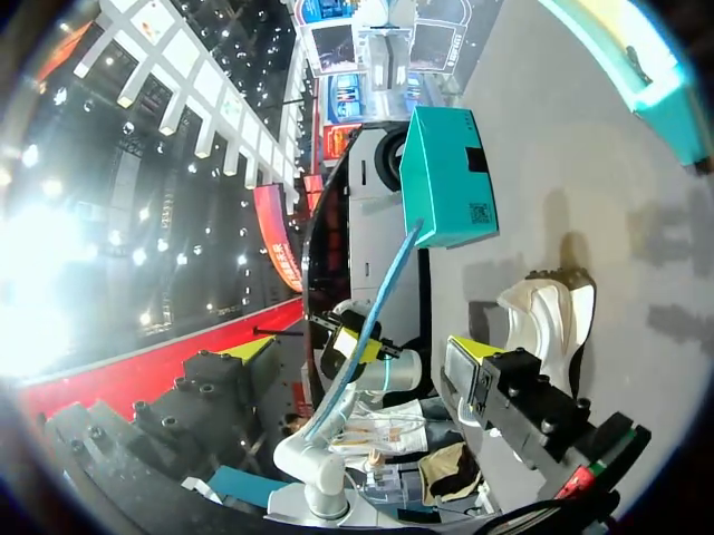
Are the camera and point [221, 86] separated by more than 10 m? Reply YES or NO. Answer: NO
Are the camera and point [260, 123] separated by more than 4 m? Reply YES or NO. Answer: YES
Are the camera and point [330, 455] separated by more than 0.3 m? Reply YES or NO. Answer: YES
